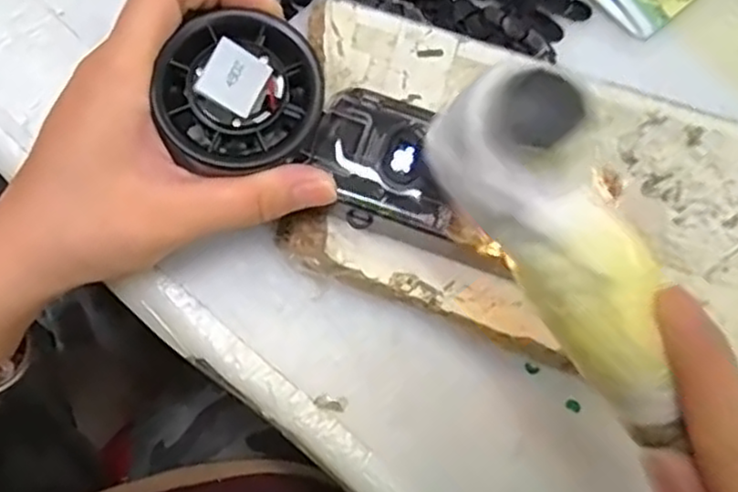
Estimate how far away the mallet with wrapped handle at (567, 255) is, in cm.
20.0
